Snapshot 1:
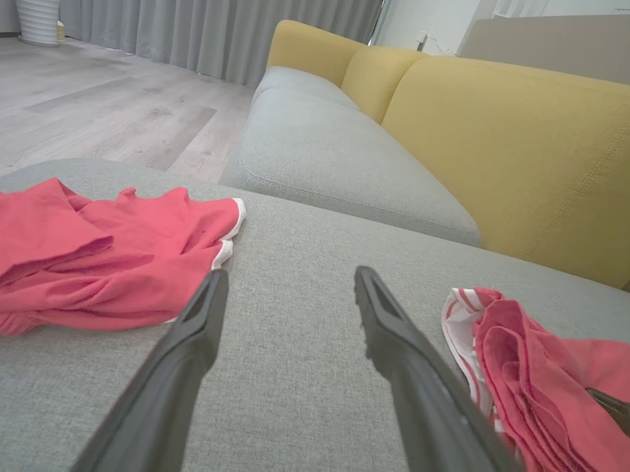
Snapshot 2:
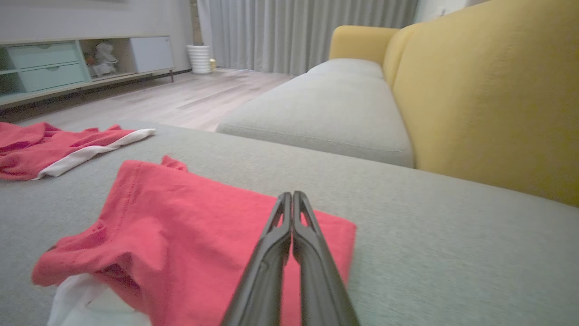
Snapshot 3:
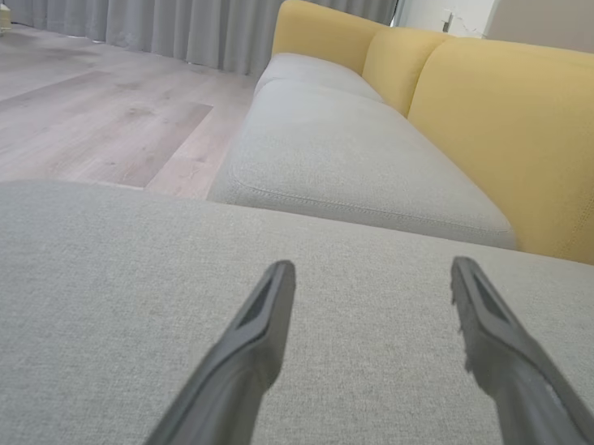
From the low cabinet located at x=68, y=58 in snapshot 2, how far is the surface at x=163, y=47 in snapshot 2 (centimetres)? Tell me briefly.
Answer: Best guess: 97.8cm.
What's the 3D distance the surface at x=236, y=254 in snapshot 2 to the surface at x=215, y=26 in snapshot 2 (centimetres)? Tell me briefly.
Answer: roughly 442.8cm
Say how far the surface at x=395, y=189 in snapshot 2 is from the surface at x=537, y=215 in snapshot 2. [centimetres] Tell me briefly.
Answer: roughly 19.4cm
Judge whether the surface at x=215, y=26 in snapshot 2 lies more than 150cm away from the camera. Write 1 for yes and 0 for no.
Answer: 1
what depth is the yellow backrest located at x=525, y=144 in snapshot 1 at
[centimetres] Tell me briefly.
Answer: Close to 72.1cm.
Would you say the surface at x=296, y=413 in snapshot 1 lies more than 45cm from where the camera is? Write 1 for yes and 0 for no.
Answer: 0
